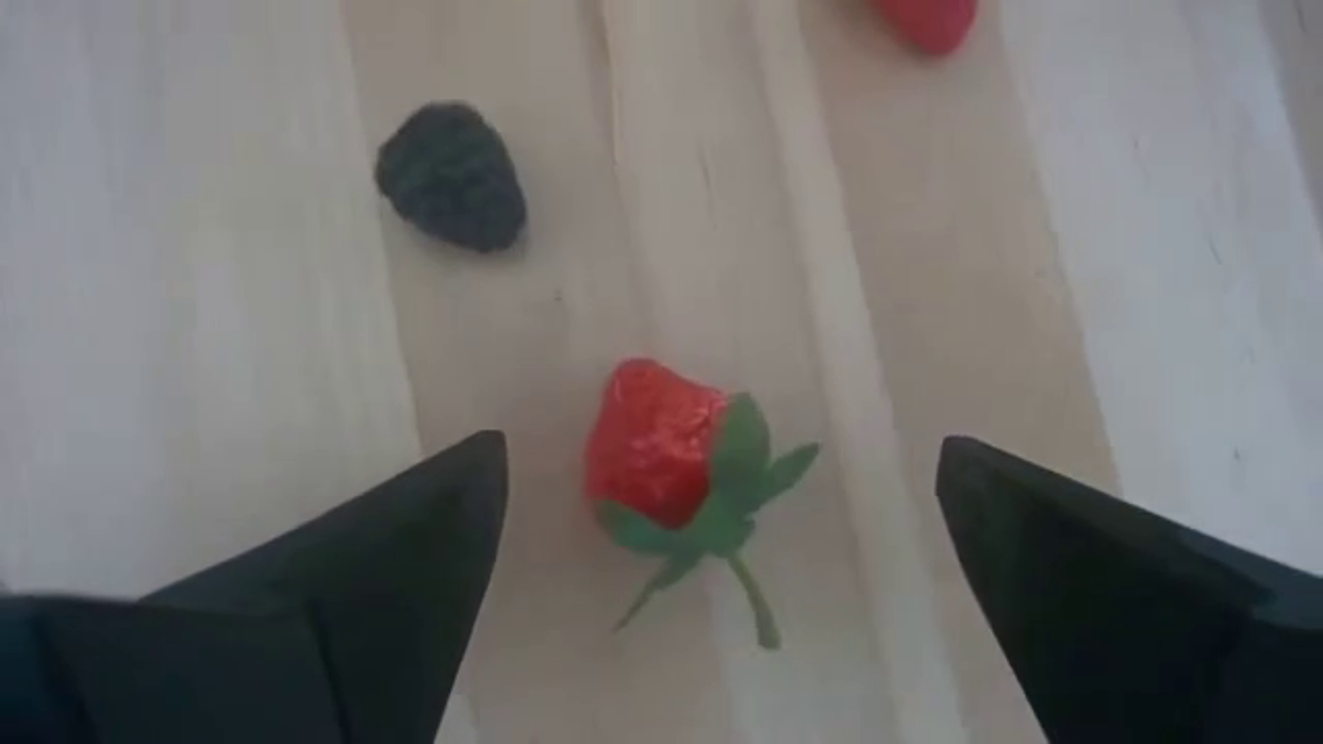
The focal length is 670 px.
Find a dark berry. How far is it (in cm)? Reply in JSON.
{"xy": [453, 180], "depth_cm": 12.5}
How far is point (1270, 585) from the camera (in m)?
0.061
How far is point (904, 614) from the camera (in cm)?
14.2
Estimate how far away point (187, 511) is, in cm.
12.4
